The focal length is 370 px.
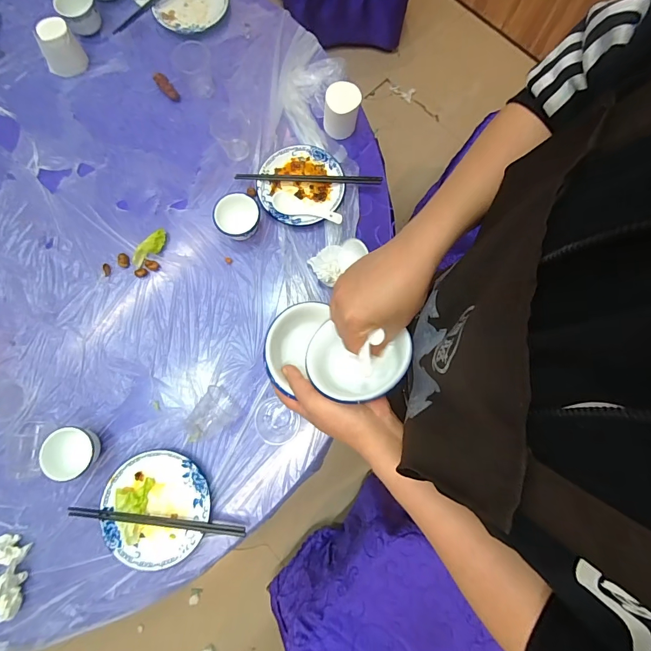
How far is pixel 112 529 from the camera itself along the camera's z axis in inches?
21.52

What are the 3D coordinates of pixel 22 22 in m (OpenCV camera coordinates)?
(-0.608, -0.610, 0.674)

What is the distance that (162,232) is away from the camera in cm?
63.2

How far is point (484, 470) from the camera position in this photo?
0.223 metres

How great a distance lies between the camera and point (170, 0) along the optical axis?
71.0cm

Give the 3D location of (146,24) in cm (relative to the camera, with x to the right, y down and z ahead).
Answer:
(-36.4, -61.4, 69.6)

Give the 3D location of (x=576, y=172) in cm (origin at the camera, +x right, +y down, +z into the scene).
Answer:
(13.6, -8.5, 20.6)

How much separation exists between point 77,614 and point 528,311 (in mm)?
704

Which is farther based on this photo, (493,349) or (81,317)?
(81,317)

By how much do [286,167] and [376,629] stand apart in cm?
101.7

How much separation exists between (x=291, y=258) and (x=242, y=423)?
0.290 metres

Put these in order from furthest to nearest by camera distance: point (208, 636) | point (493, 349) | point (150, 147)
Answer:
1. point (208, 636)
2. point (150, 147)
3. point (493, 349)

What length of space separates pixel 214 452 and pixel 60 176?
0.565 metres

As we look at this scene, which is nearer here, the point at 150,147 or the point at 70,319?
the point at 70,319

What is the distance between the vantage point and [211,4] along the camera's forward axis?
0.698 meters

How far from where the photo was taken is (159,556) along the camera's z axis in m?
0.550

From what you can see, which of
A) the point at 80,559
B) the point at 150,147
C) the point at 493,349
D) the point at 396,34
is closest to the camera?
the point at 493,349

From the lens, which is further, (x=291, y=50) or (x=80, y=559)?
(x=291, y=50)

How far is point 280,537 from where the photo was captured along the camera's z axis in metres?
1.298

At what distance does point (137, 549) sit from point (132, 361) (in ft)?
0.901

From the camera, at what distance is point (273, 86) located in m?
0.690

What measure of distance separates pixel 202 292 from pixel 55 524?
40.9 cm

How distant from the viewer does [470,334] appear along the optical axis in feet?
0.854
